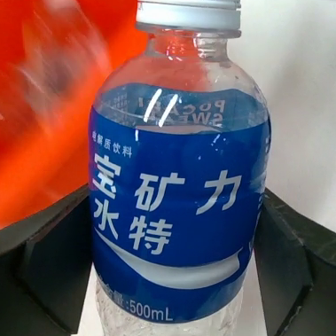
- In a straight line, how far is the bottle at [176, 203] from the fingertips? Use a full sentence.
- The distance separating the bottle at [176, 203] from the fingertips is 0.051 meters.
